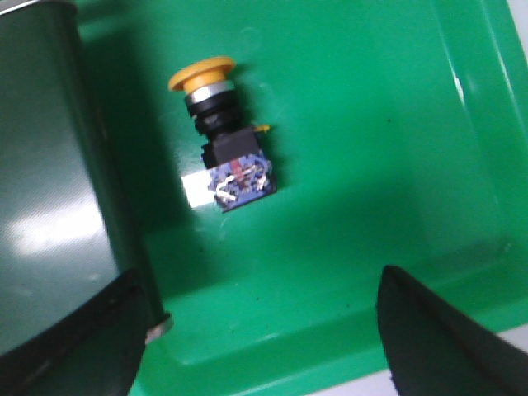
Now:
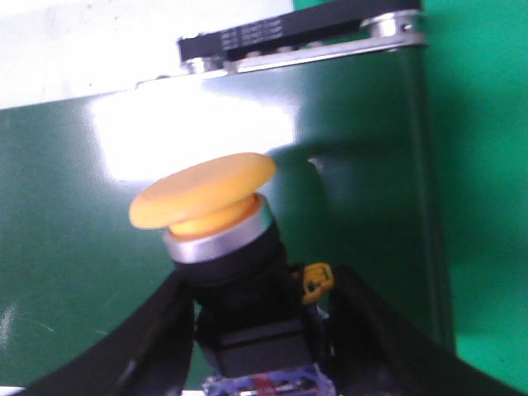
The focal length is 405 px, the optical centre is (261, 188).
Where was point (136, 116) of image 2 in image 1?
out of view
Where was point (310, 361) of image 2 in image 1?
on the gripper
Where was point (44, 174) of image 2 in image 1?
out of view
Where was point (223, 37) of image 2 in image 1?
out of view
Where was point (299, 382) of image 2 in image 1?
on the gripper
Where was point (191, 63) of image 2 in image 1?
out of view
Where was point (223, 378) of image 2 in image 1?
on the gripper
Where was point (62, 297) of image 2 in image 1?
out of view
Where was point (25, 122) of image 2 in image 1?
out of view
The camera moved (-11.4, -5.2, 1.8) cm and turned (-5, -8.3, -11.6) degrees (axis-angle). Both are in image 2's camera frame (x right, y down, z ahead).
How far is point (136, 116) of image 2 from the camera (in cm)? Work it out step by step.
Match in image 1: out of view, so can't triangulate
Depth by eye ~ 19.2 cm
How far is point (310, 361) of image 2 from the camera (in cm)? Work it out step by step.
Match in image 1: it moves with the camera, so can't triangulate
Depth by eye ~ 7.0 cm
